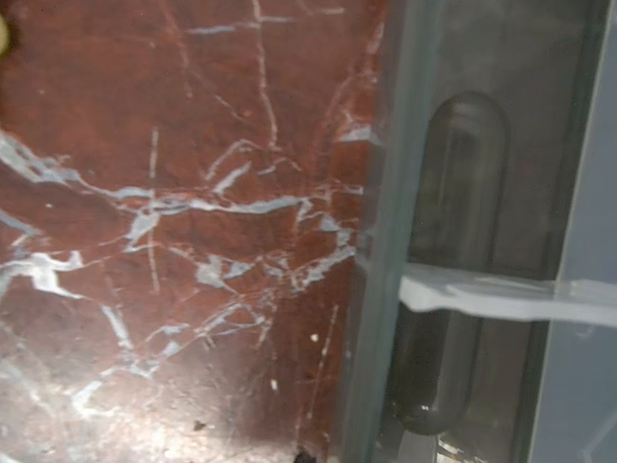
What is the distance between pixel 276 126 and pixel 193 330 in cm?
6.2

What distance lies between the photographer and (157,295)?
0.111 metres

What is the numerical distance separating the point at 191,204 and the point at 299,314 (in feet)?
0.144

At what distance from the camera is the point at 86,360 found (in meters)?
0.111

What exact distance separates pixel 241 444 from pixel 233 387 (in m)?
0.018

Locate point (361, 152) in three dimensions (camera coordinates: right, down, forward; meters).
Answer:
(0.016, -0.022, 0.111)

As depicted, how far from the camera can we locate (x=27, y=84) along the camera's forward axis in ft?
0.354

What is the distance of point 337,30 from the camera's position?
11.0cm

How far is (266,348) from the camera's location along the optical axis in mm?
112

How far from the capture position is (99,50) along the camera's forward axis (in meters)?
0.108

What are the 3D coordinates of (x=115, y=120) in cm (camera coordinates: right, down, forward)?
(-5.4, -2.9, 10.9)

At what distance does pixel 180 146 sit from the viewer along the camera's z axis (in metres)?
0.110

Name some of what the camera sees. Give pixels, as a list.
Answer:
- organizer box (383,215)

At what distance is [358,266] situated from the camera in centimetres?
11.2
